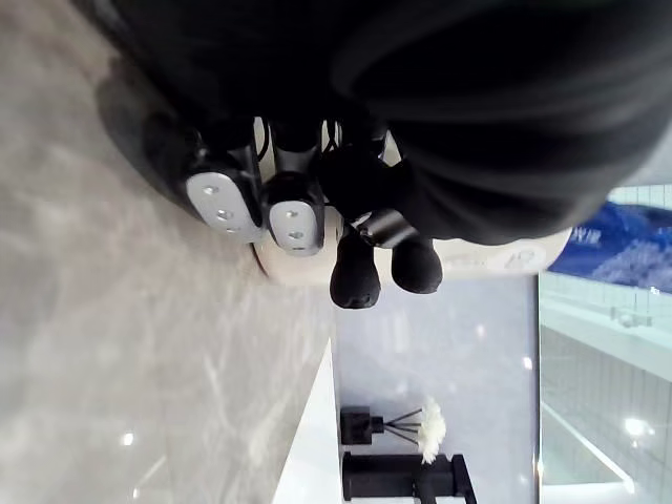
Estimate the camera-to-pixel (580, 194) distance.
I'd estimate 6.1 cm.

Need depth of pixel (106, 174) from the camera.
Maybe 7.3 cm.

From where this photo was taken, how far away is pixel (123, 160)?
Somewhere near 7.8 cm.

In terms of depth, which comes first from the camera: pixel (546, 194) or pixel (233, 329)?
That would be pixel (546, 194).

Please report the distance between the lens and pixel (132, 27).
Somewhere near 6.1 cm.

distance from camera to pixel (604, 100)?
Roughly 4.9 cm.

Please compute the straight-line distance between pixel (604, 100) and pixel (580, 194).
About 1.8 cm, straight-line.

